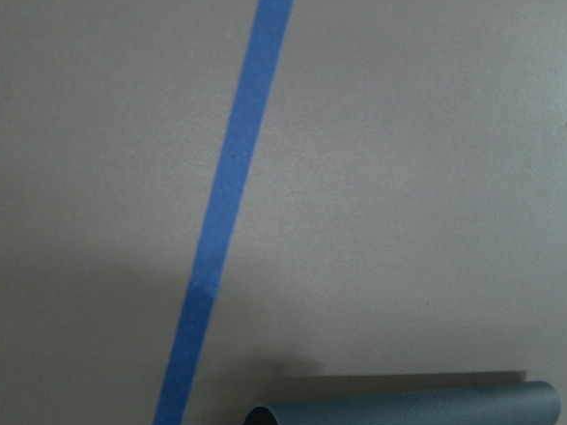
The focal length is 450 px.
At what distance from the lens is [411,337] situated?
7.94 inches

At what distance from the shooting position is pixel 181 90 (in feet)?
0.42

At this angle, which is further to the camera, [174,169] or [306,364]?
[306,364]

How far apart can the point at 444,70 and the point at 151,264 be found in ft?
0.41

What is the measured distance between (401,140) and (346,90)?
32 mm

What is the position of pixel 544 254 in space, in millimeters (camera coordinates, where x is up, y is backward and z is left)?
(-22, -228, -133)

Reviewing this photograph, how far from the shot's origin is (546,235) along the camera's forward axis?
22.4cm

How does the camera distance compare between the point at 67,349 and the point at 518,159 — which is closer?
the point at 67,349

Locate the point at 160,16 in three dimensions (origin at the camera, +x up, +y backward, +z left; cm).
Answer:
(5.3, -11.9, 3.3)

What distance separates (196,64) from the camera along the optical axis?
0.416 feet

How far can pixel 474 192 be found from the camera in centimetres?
19.3

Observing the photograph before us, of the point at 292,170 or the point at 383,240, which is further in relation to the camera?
the point at 383,240

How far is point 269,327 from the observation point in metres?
0.17

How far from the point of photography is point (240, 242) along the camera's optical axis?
0.15 metres

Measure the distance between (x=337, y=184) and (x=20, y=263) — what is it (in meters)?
0.10

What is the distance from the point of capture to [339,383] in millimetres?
190

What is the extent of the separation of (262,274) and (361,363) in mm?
69

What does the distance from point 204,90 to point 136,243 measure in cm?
5.0

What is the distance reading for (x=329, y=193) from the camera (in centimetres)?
16.0

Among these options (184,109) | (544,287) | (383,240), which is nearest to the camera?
(184,109)

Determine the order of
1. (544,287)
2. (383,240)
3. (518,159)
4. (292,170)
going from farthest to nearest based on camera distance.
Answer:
(544,287) > (518,159) > (383,240) > (292,170)

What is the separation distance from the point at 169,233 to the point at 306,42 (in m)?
0.07

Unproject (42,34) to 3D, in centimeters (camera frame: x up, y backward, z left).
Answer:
(4.4, -10.9, 5.9)
